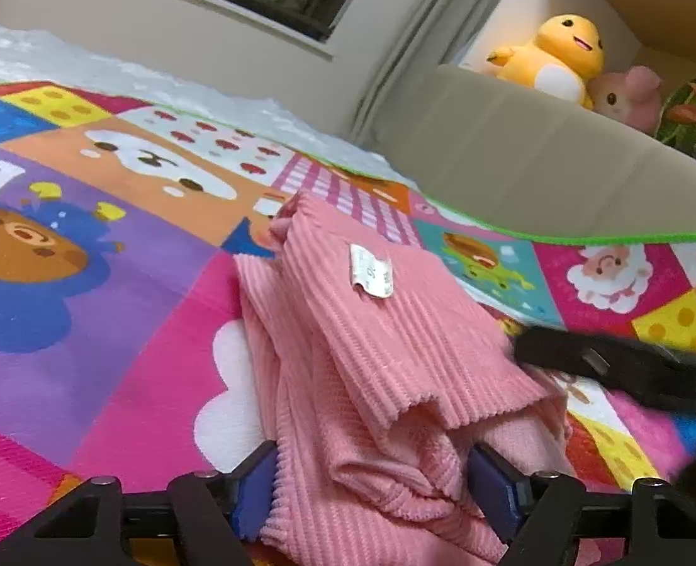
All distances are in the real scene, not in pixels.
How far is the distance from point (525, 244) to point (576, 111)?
295 mm

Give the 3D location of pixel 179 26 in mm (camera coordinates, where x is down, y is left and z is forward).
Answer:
(-1057, 687, 1617)

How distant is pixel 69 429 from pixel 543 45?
1335 mm

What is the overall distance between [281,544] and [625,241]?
2.063 ft

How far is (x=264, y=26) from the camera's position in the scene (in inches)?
68.26

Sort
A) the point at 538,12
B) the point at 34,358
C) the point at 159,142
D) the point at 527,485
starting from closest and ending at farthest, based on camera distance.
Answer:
1. the point at 527,485
2. the point at 34,358
3. the point at 159,142
4. the point at 538,12

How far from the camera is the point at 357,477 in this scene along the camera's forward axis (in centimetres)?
12.5

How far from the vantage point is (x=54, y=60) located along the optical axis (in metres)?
0.584

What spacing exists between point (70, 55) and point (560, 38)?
1138 millimetres

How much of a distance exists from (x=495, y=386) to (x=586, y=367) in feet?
0.108

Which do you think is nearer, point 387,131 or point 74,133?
point 74,133

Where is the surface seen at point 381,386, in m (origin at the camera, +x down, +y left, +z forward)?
(0.028, -0.009, 0.125)

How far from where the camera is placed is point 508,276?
0.619 metres

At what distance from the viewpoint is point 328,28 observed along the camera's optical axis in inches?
72.99

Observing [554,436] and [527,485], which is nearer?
[527,485]

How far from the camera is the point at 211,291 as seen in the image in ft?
0.788

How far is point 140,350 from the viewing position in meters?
0.165

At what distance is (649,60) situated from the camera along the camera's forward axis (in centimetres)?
122.0

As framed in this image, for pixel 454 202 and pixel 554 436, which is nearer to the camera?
pixel 554 436

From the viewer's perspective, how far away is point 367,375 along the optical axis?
128mm

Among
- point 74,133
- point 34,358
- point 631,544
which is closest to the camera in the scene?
point 631,544

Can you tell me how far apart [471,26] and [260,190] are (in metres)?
1.178

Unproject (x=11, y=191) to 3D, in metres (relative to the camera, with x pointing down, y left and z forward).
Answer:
(-0.061, 0.200, 0.223)
